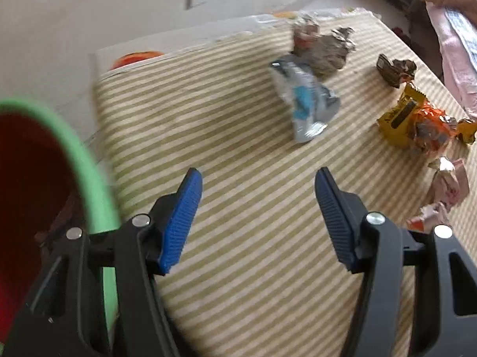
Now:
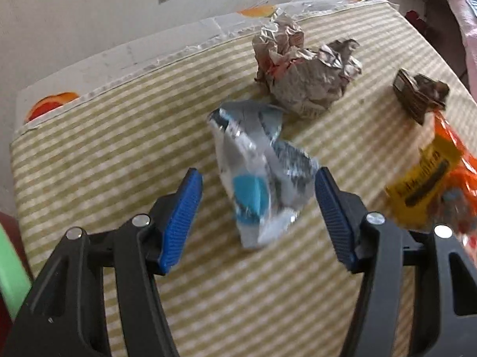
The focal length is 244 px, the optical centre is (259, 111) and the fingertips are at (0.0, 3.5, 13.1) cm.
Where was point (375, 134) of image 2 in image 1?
[366, 91]
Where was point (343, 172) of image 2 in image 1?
[348, 108]
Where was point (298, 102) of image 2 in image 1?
[321, 59]
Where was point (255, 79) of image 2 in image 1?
[289, 52]
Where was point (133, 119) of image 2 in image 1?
[211, 69]
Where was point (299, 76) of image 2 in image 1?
[322, 44]
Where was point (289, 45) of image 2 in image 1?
[311, 31]
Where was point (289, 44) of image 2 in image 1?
[311, 31]
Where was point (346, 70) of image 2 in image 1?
[347, 44]
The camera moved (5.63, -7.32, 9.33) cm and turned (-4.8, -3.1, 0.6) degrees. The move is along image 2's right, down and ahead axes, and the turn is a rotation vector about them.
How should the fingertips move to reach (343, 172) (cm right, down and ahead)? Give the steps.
Match in image 1: (348, 108)
Lens distortion: small
Corrected for the turn = (348, 108) rotated by (4.8, 3.1, -0.6) degrees = (364, 86)
Disparity in y = 86 - 172 = -86 px
Pixels from centre = 86 - 111 = -25 px
Depth = (focal length · move down - pixels from centre · move ahead) / disparity = (244 · (-7.32) - (-25) · 9.33) / (-86) = (-1786.08 - (-233.25)) / (-86) = -1552.83 / (-86) = 18.1 cm
Right of the camera ≈ 6.7 cm
Down from the camera ≈ 4.9 cm
Offset = (right, down, depth) - fingertips = (6.7, 4.9, 18.1) - (0.0, 3.5, 13.1) = (6.7, 1.4, 5.0) cm
Is that point where the fingertips would close? no
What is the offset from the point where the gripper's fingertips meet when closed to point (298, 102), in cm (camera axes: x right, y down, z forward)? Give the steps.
Match in image 1: (321, 59)
Lens distortion: small
Corrected for the turn = (321, 59) rotated by (4.8, 3.1, -0.6) degrees = (336, 35)
Disparity in y = 35 - 102 = -67 px
Pixels from centre = 35 - 111 = -76 px
Depth = (focal length · move down - pixels from centre · move ahead) / disparity = (244 · (-7.32) - (-76) · 9.33) / (-67) = (-1786.08 - (-709.08)) / (-67) = -1077 / (-67) = 16.1 cm
Right of the camera = (x - centre x) · depth / focal length = (298 - 259) · 16.1 / 244 = 2.6 cm
Down from the camera = (y - centre y) · depth / focal length = (102 - 111) · 16.1 / 244 = -0.6 cm
Offset = (right, down, depth) - fingertips = (2.6, -0.6, 16.1) - (0.0, 3.5, 13.1) = (2.6, -4.1, 3.0) cm
Is that point where the fingertips would close? no
